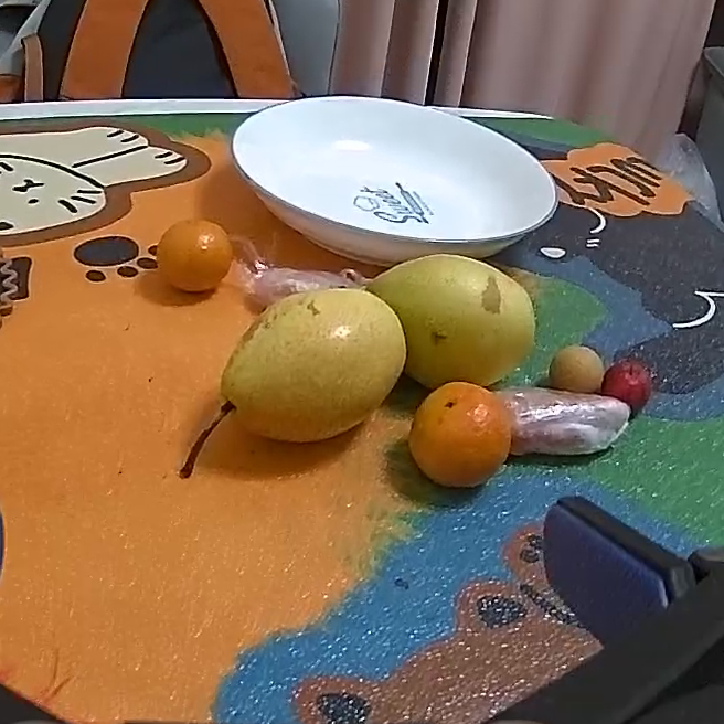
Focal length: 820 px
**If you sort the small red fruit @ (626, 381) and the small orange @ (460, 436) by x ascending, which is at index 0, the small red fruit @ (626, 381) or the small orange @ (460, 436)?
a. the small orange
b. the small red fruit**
a

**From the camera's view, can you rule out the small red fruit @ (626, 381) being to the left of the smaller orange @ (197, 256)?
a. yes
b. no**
a

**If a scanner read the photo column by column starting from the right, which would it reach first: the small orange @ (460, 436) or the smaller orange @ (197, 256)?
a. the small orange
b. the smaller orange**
a

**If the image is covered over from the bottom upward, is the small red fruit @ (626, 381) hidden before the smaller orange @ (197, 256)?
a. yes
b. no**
a

